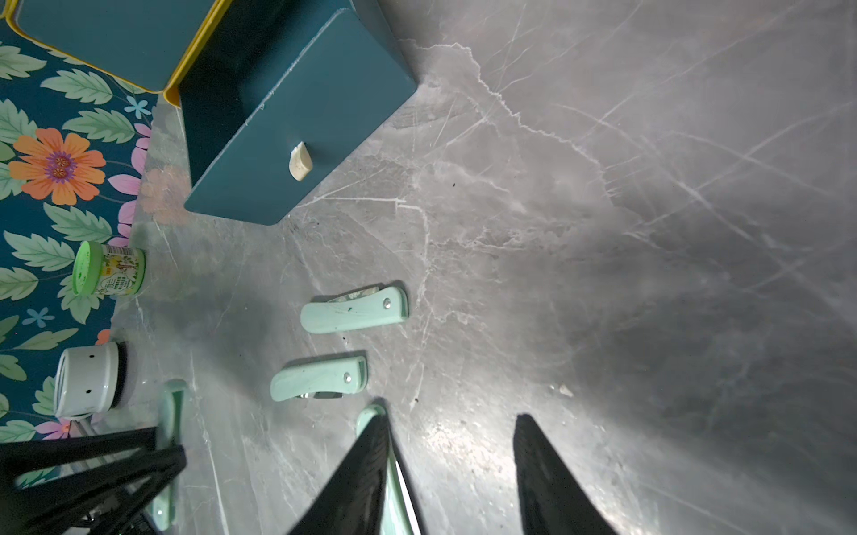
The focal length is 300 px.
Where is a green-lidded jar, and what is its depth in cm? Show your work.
Location: (108, 268)
Edge pixels: (107, 294), (109, 245)
Span in pixels = √((109 - 107)² + (294 - 245)²) = 49 px
Actual span ≈ 6.2 cm
Distance = focal length × actual span / span in pixels = 300 × 6.2 / 49 = 38.0 cm
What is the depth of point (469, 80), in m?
0.20
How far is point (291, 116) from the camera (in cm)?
19.5
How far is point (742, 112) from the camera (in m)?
0.13
